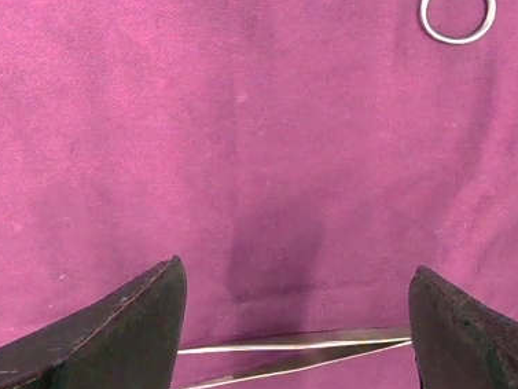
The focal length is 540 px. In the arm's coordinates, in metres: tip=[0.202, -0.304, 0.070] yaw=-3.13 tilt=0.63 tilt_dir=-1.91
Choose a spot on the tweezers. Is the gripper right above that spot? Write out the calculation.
Tweezers: pixel (318, 349)
Where the gripper would land: (261, 220)
Offset right in the picture ≈ 0.021 m
Offset up in the picture ≈ -0.056 m
Picture right, in the arm's axes = (cos(yaw), sin(yaw)) = (cos(-3.13), sin(-3.13)) = (-1.000, -0.012)
Picture up, in the arm's axes = (-sin(yaw), cos(yaw)) = (0.012, -1.000)
Move = offset right * picture right + offset up * picture up = 0.021 * (-1.000, -0.012) + (-0.056) * (0.012, -1.000) = (-0.022, 0.056) m
New position = tip + move = (0.202, -0.304) + (-0.022, 0.056) = (0.180, -0.248) m
Length of the move = sqrt((-0.022)^2 + 0.056^2) = 0.060 m
Lined up (within 0.02 m)? 0.060 >= 0.02, so no
